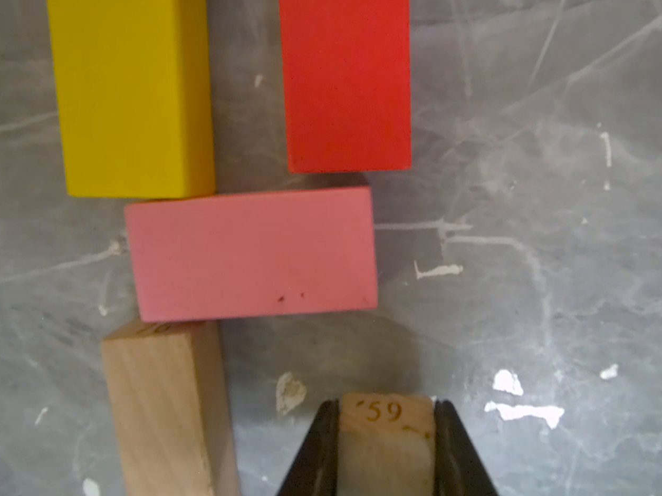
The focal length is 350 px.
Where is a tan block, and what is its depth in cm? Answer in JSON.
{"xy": [385, 474], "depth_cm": 7.7}
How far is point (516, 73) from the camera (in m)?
0.095
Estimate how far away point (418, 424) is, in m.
0.080
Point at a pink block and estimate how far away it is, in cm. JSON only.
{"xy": [251, 253], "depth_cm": 8.7}
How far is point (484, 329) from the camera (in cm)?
10.4
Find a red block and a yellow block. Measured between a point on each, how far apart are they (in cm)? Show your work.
Red block: pixel (343, 39), depth: about 8.0 cm
Yellow block: pixel (127, 58), depth: about 8.1 cm
Gap in the image plane: about 5.0 cm
Depth gap = 8.1 - 8.0 = 0.1 cm
Straight-line distance = sqrt(gap in the image plane^2 + depth gap^2) = sqrt(5.0^2 + 0.1^2) = 5.0 cm
